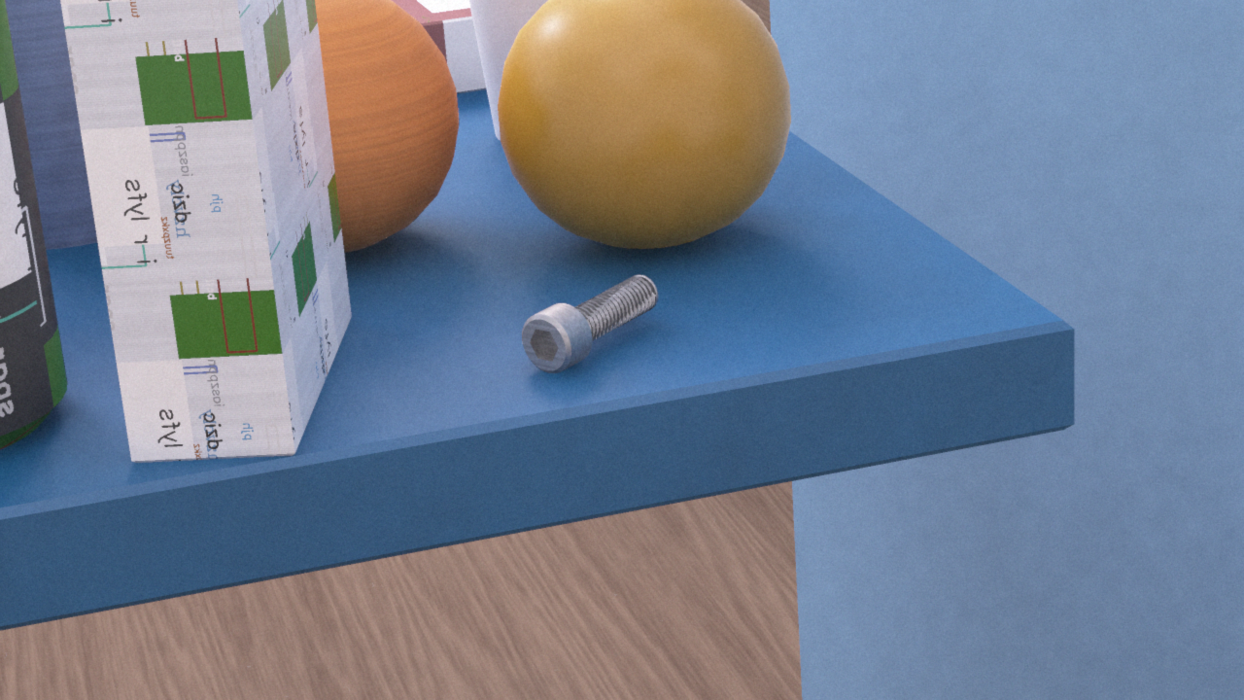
The spot at pixel (693,188) — depth?
~642 mm.
The bolt at (584,324) — depth?
~589 mm.
The spot at pixel (165,504) — depth?
~546 mm.
The spot at pixel (693,585) — depth?
~1843 mm.
The spot at pixel (637,356) — depth?
~598 mm.
The spot at pixel (376,593) — depth?
~1868 mm.
What distance separates the spot at pixel (571,173) from the camera?
~643 mm.
What's the range from the camera to the spot at pixel (824,151)?
~1300 mm.
